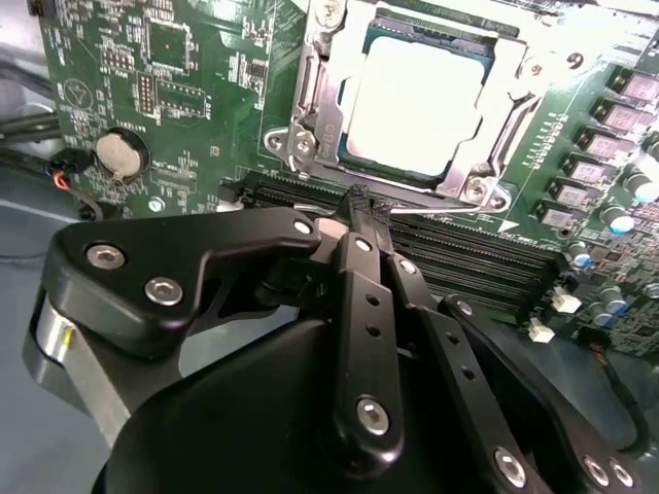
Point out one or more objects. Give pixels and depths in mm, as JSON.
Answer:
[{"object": "coin battery", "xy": [122, 153], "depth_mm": 174}, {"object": "green motherboard", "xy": [186, 93], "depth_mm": 160}, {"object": "silver cpu cover", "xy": [310, 114], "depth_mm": 154}, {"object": "thin metal locking lever", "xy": [443, 211], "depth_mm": 172}]

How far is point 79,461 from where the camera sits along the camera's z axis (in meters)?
0.123

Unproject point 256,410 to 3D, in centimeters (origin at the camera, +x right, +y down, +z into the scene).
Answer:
(-1.1, 2.6, 6.4)

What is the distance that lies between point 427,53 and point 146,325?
0.117 metres

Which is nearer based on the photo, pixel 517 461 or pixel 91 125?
pixel 517 461

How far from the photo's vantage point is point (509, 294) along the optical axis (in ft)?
0.620

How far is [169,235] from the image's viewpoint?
86mm

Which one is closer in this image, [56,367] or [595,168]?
[56,367]

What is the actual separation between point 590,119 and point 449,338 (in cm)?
10.4

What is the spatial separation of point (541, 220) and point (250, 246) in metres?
0.123

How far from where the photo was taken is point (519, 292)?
18.7 centimetres

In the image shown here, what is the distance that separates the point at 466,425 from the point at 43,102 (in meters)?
0.222

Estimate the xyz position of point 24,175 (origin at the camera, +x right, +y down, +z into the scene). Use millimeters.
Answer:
(-162, -37, 215)

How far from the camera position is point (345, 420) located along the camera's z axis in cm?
6.1

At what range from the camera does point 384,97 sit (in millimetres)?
142

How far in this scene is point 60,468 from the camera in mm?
121

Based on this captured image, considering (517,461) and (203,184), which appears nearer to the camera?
(517,461)

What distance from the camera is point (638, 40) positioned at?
127mm
